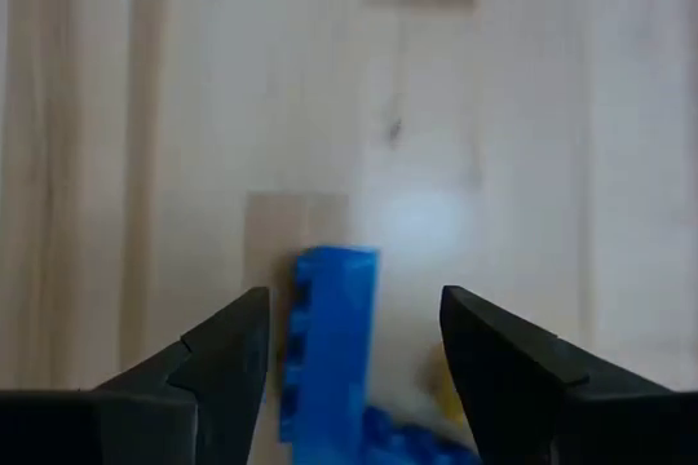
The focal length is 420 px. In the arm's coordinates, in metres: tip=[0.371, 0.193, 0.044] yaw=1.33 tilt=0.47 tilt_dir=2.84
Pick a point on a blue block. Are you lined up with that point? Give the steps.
Blue block: at (331, 314)
Spot straight below the gripper: (350, 302)
Error right in the picture ≈ -0.005 m
Error up in the picture ≈ -0.003 m
Picture right, in the arm's axes = (cos(yaw), sin(yaw)) = (cos(1.33), sin(1.33)) = (0.238, 0.971)
Picture up, in the arm's axes = (-sin(yaw), cos(yaw)) = (-0.971, 0.238)
Move = error right × picture right + error up × picture up = -0.005 × (0.238, 0.971) + (-0.003) × (-0.971, 0.238) = (0.002, -0.006) m
Target = tip + move = (0.371, 0.193) + (0.002, -0.006) = (0.373, 0.187) m
Distance to move = √(0.002² + (-0.006)²) = 0.006 m
Lined up (within 0.02 m)? 0.006 < 0.02, so yes
